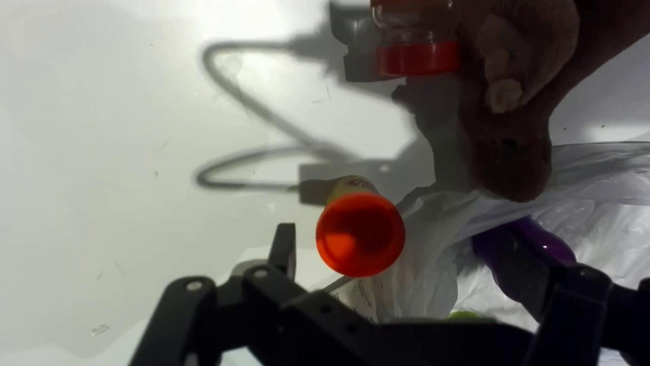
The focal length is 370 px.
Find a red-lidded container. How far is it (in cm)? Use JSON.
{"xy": [360, 236], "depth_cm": 21.0}
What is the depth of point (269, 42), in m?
0.226
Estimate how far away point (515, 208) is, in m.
0.230
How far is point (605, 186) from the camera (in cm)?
22.5
